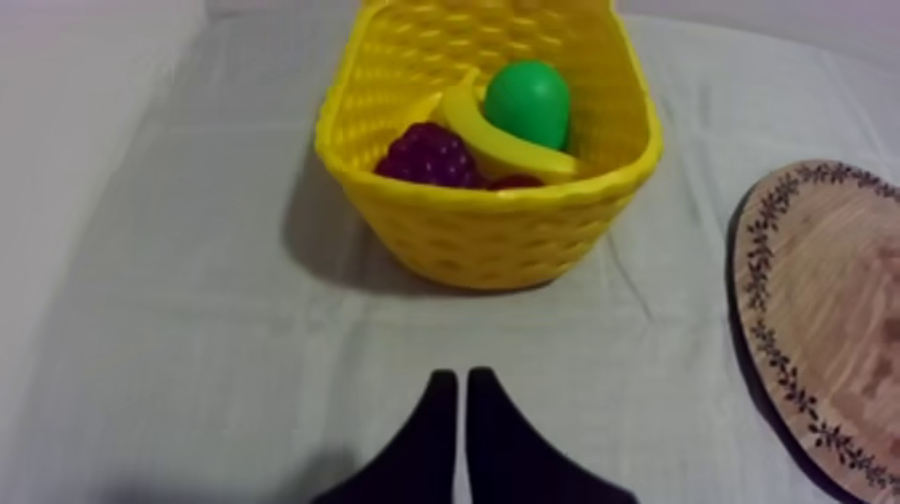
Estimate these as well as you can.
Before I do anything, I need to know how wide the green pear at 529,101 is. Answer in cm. Approx. 7 centimeters.
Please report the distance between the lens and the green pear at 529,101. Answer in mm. Approx. 367 millimeters.
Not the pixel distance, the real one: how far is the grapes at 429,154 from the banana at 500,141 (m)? Approx. 0.06 meters.
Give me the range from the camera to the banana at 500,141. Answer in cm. Approx. 36 centimeters.
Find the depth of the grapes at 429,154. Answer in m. Approx. 0.32 meters.
